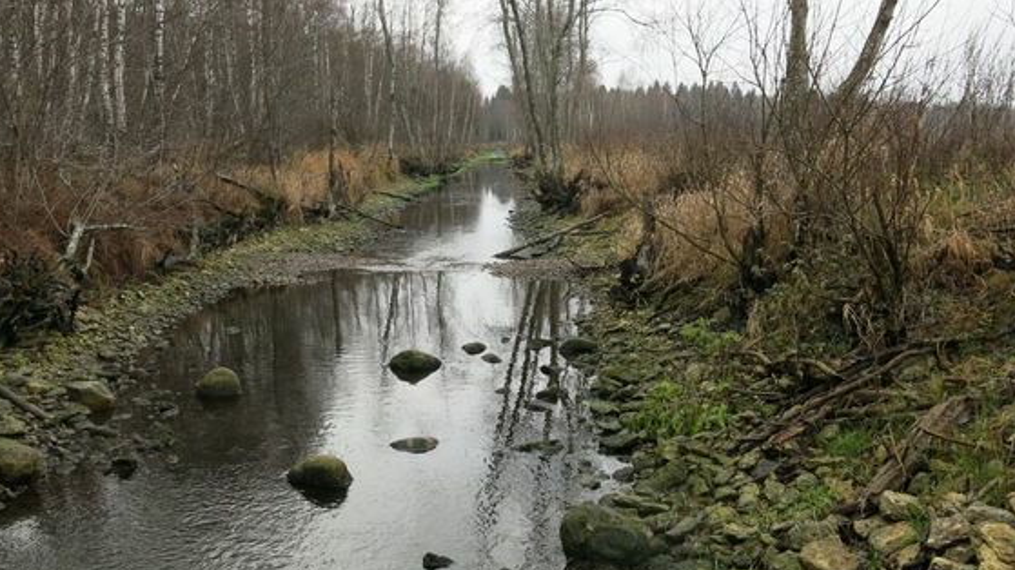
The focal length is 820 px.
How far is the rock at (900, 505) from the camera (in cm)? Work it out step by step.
Opposite edges: (877, 503), (924, 511)
Actual span ≈ 25.1 cm
Span in pixels = √((924 - 877)² + (511 - 503)²) = 48 px
Depth = focal length × actual span / span in pixels = 820 × 25.1 / 48 = 428.8 cm
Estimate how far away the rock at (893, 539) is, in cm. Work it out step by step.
Opposite edges: (871, 549), (913, 526)
Actual span ≈ 24.4 cm
Span in pixels = √((913 - 871)² + (549 - 526)²) = 48 px
Depth = focal length × actual span / span in pixels = 820 × 24.4 / 48 = 416.8 cm
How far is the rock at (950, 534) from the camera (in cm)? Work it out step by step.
Opposite edges: (925, 542), (970, 523)
Actual span ≈ 23.5 cm
Span in pixels = √((970 - 925)² + (542 - 523)²) = 49 px
Depth = focal length × actual span / span in pixels = 820 × 23.5 / 49 = 393.3 cm
